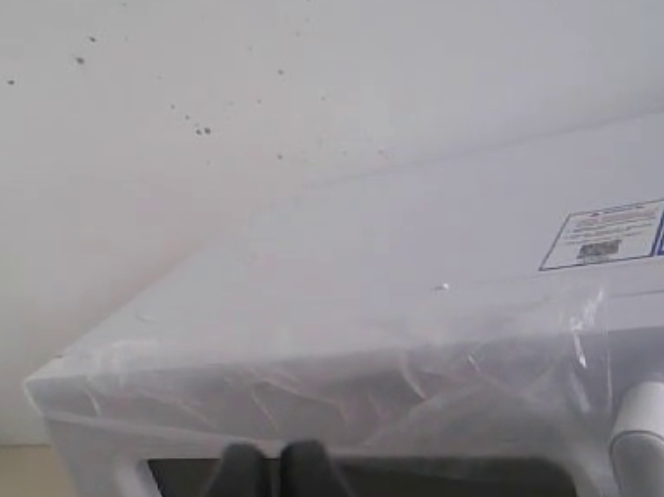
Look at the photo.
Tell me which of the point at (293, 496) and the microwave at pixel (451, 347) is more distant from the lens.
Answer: The microwave at pixel (451, 347)
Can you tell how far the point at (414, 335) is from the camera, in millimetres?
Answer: 348 mm
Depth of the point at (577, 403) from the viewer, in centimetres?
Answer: 31.1 cm
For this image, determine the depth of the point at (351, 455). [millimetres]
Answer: 378 mm
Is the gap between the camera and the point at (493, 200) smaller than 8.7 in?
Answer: No
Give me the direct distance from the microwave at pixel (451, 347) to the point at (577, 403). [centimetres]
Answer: 4.9 cm
